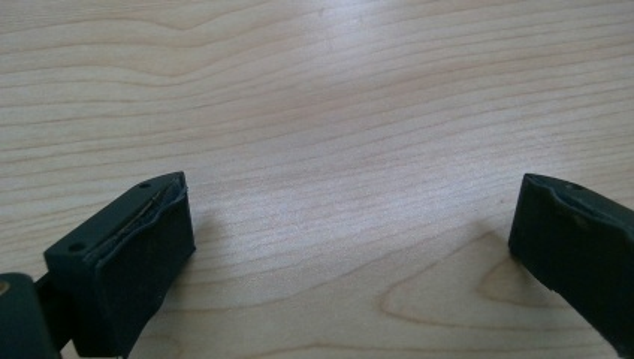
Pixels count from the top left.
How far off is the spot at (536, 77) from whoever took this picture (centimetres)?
~12.2 cm
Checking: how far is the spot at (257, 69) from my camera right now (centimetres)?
~12.4 cm
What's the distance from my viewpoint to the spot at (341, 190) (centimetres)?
~10.5 cm
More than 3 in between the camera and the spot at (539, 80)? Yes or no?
yes
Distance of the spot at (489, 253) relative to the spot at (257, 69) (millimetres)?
~102 mm
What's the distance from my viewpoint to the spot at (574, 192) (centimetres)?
~6.8 cm
